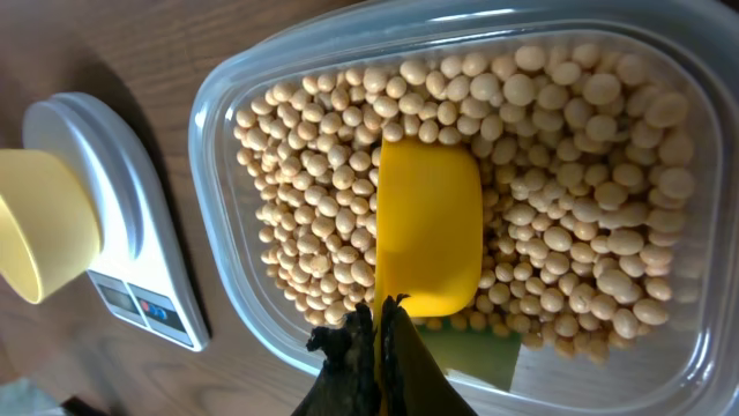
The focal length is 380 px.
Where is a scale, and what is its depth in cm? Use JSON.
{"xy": [75, 128], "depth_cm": 25.3}
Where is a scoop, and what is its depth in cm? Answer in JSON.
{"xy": [430, 190], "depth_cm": 10.7}
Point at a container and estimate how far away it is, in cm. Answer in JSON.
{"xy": [673, 377], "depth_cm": 8.8}
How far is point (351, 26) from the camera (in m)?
0.096
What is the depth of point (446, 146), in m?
0.110
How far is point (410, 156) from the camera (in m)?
0.110
